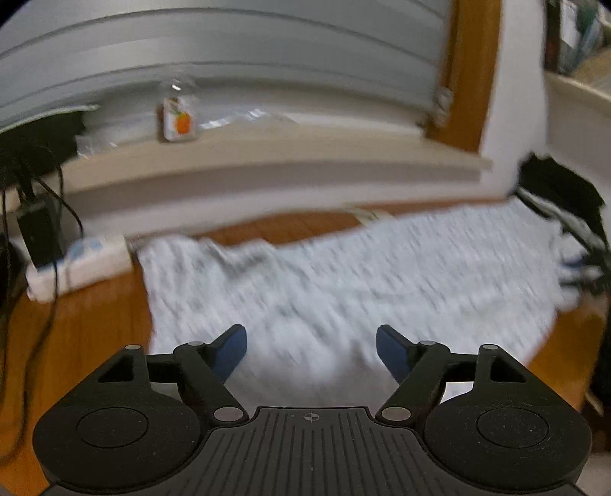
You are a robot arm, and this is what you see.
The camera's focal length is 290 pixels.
If you stretched a string from the orange label seen at (178, 118) straight to the white power strip seen at (76, 263), how long would it be?
~0.178 m

The white power strip seen at (76, 263) — depth?
~0.207 m

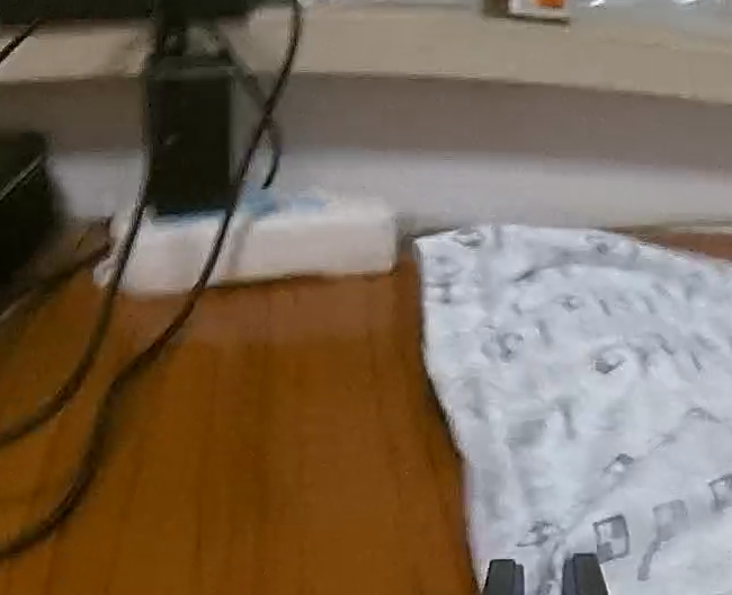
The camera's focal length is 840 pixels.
If you stretched a string from the wooden table seen at (243, 487) straight to the white power strip seen at (267, 245), how long would it be?
~0.145 m

The white power strip seen at (267, 245) — depth?
~0.367 m

